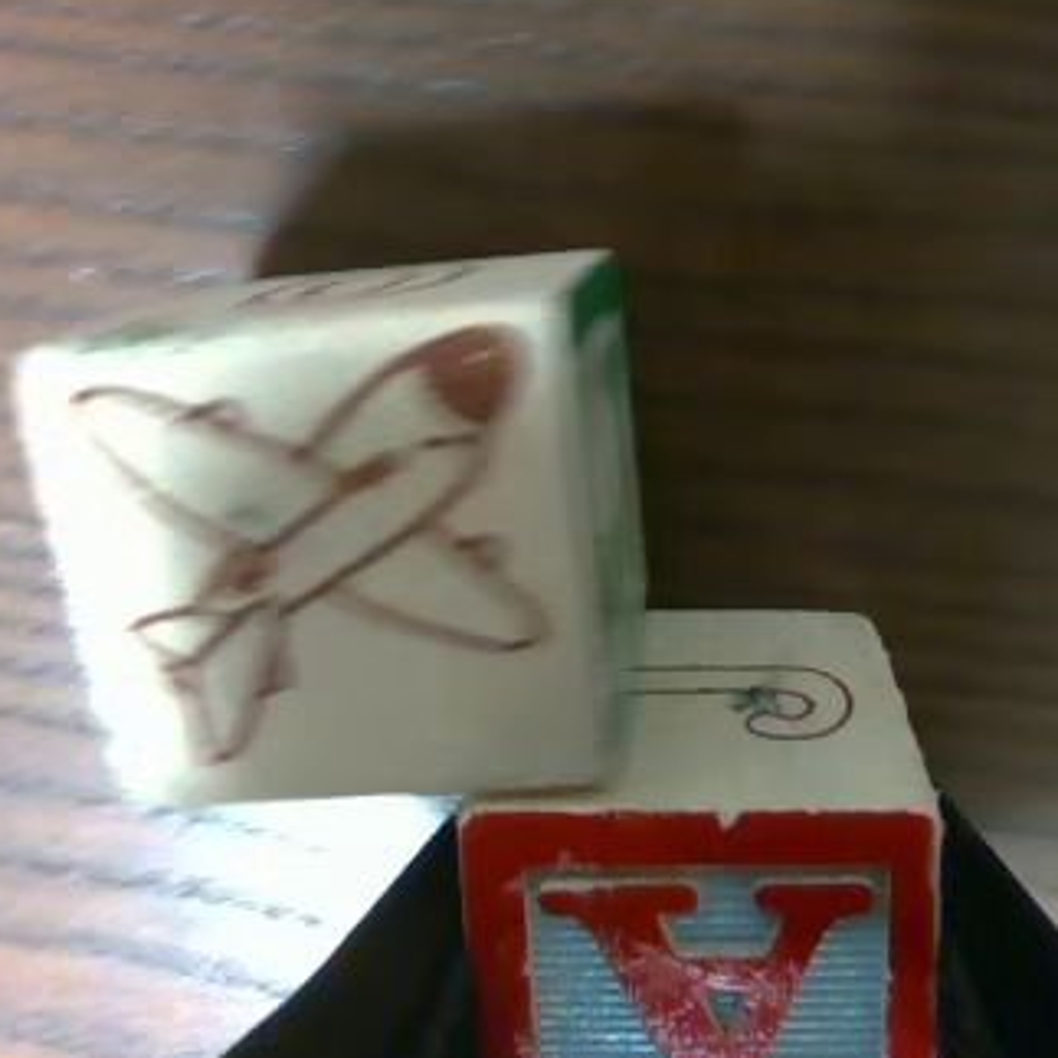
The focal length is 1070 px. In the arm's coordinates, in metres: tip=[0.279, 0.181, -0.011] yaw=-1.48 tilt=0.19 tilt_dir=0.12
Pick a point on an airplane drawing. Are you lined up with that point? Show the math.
Airplane drawing: at (316, 509)
Where the gripper would land: (685, 876)
Gap right in the image: about -0.020 m
Gap up in the image: about 0.041 m
Image right, in the arm's axes = (cos(yaw), sin(yaw)) = (cos(-1.48), sin(-1.48)) = (0.091, -0.996)
Image up, in the arm's axes = (-sin(yaw), cos(yaw)) = (0.996, 0.091)
Move = gap right * image right + gap up * image up = -0.020 * (0.091, -0.996) + 0.041 * (0.996, 0.091) = (0.039, 0.024) m
New position = tip + move = (0.279, 0.181) + (0.039, 0.024) = (0.318, 0.205) m
Length of the move = sqrt(0.039^2 + 0.024^2) = 0.046 m
Lined up (within 0.02 m)? 0.046 >= 0.02, so no
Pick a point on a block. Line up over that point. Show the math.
Block: at (702, 899)
Where the gripper would land: (685, 876)
Gap right in the image: about 0.001 m
Gap up in the image: about 0.015 m (as if seen from straight overhead; perspective puts the point's pixel below the landing spot)
Image right, in the arm's axes = (cos(yaw), sin(yaw)) = (cos(-1.48), sin(-1.48)) = (0.091, -0.996)
Image up, in the arm's axes = (-sin(yaw), cos(yaw)) = (0.996, 0.091)
Move = gap right * image right + gap up * image up = 0.001 * (0.091, -0.996) + 0.015 * (0.996, 0.091) = (0.015, 0.000) m
New position = tip + move = (0.279, 0.181) + (0.015, 0.000) = (0.294, 0.181) m
Length of the move = sqrt(0.015^2 + 0.000^2) = 0.015 m
Lined up before moving (within 0.02 m)? 0.015 < 0.02, so yes
